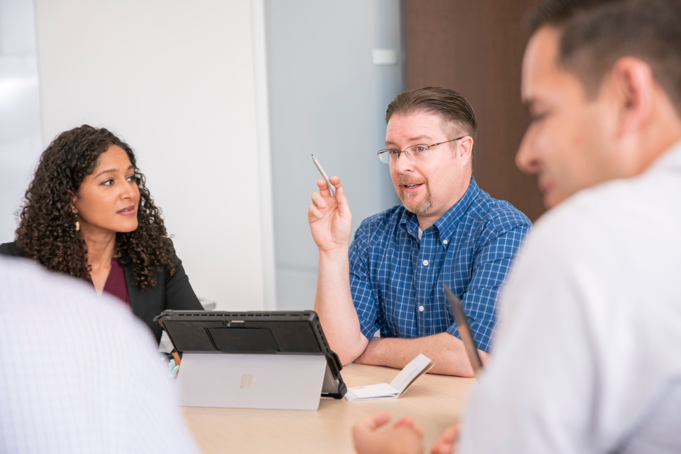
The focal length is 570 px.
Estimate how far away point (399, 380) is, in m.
1.389
